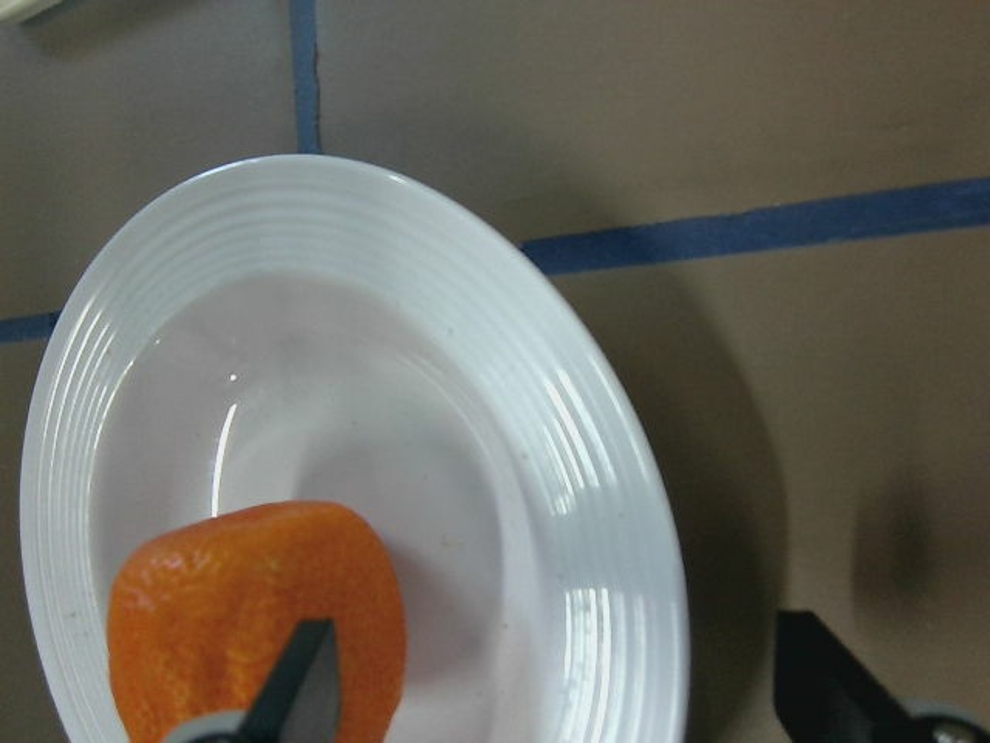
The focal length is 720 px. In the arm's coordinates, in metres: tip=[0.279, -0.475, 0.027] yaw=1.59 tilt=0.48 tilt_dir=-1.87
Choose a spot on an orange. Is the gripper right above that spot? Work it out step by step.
Orange: at (208, 599)
Going straight down, the gripper lands at: (560, 623)
Offset right in the picture: about -0.069 m
Offset up in the picture: about 0.008 m
Picture right, in the arm's axes = (cos(yaw), sin(yaw)) = (cos(1.59), sin(1.59)) = (-0.019, 1.000)
Picture up, in the arm's axes = (-sin(yaw), cos(yaw)) = (-1.000, -0.019)
Move = offset right * picture right + offset up * picture up = -0.069 * (-0.019, 1.000) + 0.008 * (-1.000, -0.019) = (-0.007, -0.069) m
Goal = tip + move = (0.279, -0.475) + (-0.007, -0.069) = (0.272, -0.544) m
Distance to move = sqrt((-0.007)^2 + (-0.069)^2) = 0.069 m
Lined up (within 0.02 m)? 0.069 >= 0.02, so no
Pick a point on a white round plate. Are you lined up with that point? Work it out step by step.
White round plate: at (300, 328)
Going straight down, the gripper lands at: (560, 623)
Offset right in the picture: about -0.079 m
Offset up in the picture: about 0.074 m
Picture right, in the arm's axes = (cos(yaw), sin(yaw)) = (cos(1.59), sin(1.59)) = (-0.019, 1.000)
Picture up, in the arm's axes = (-sin(yaw), cos(yaw)) = (-1.000, -0.019)
Move = offset right * picture right + offset up * picture up = -0.079 * (-0.019, 1.000) + 0.074 * (-1.000, -0.019) = (-0.072, -0.080) m
Goal = tip + move = (0.279, -0.475) + (-0.072, -0.080) = (0.207, -0.555) m
Distance to move = sqrt((-0.072)^2 + (-0.080)^2) = 0.108 m
Lined up (within 0.02 m)? 0.108 >= 0.02, so no
